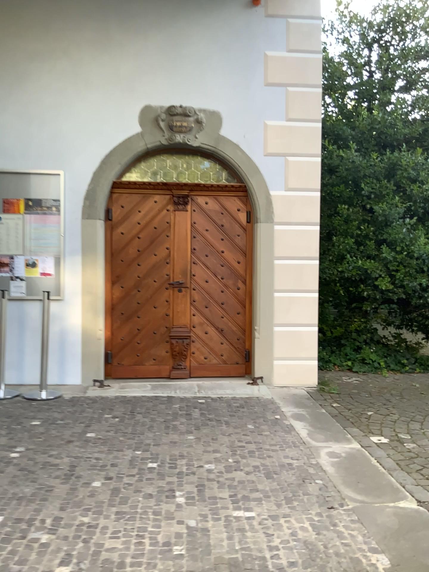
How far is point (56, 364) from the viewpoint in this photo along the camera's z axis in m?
4.68

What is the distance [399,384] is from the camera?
4.81 m

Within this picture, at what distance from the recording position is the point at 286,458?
3.22 m

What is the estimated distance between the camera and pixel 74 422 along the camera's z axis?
3.76m

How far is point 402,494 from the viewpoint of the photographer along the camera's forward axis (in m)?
2.77

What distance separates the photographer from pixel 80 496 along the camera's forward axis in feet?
8.49

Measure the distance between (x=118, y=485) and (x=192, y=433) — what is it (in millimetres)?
958

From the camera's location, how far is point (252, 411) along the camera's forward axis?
13.8 ft

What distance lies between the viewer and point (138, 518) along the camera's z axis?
2379 mm

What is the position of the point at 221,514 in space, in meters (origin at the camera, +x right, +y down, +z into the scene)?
(0.04, 1.21, 2.45)

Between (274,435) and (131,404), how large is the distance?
1.38 meters

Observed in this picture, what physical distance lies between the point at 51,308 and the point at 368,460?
3152mm

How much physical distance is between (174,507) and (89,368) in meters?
2.63

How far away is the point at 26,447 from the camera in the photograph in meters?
3.24

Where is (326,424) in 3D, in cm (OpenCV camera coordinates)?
(93, 119, 392)

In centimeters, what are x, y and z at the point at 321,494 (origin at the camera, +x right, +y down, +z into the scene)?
(62, 123, 273)
